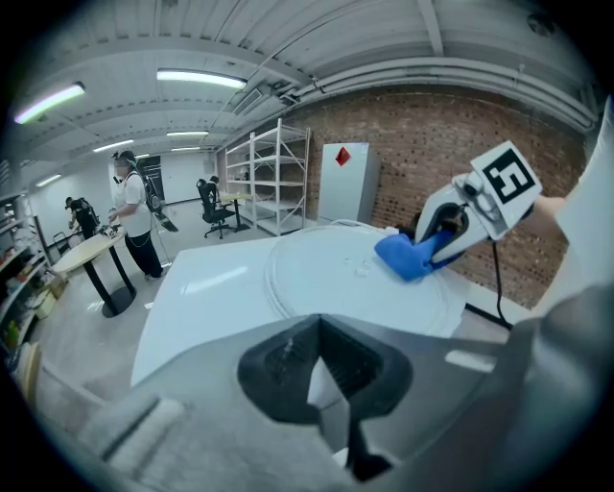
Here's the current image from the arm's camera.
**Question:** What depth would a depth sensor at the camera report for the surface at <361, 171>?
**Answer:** 1.21 m

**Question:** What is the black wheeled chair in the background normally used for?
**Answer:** Sitting on

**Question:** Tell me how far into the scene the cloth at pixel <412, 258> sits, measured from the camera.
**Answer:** 0.17 m

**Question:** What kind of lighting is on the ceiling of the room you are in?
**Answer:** Bright white tube-style lights

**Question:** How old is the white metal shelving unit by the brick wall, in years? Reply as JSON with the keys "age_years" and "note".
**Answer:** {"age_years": null, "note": "The age of the shelving unit can't be told from the photo."}

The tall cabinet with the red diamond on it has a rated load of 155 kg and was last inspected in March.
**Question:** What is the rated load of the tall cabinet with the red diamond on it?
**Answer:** 155 kg

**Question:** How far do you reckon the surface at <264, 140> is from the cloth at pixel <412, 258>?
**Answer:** 3.07 m

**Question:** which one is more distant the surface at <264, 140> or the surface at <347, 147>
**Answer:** the surface at <264, 140>

